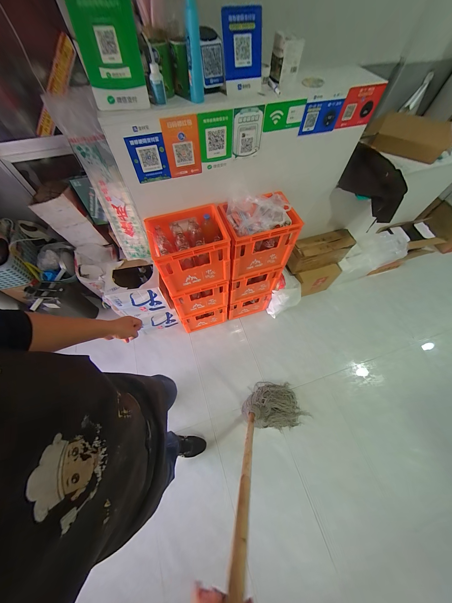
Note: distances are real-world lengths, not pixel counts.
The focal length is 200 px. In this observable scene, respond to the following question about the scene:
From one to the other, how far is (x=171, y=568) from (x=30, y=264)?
1811 mm

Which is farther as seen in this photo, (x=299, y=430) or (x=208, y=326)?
(x=208, y=326)

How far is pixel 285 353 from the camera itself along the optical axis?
145.3 cm

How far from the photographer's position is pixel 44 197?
46.38 inches

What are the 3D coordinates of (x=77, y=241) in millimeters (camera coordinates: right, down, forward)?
(-1005, -404, 1383)

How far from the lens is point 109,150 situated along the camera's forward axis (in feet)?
3.292

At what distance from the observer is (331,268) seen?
149.5 centimetres

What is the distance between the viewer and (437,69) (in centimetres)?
158.0

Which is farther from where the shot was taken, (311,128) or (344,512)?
(344,512)

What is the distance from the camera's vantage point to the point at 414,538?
106.7 cm

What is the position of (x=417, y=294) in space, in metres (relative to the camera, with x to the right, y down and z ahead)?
(1.618, -0.055, 1.722)

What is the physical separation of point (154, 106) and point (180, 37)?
0.176 metres

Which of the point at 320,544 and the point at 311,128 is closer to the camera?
the point at 311,128

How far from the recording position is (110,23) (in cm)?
51.8

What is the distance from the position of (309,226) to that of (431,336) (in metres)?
1.263

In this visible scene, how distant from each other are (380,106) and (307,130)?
165.4 cm

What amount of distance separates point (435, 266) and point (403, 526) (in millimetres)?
1951

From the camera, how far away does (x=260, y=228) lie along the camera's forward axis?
2.802 ft

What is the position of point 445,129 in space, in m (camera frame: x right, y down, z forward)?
(1.169, -0.914, 1.086)

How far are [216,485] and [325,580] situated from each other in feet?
2.214

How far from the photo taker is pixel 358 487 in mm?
1099
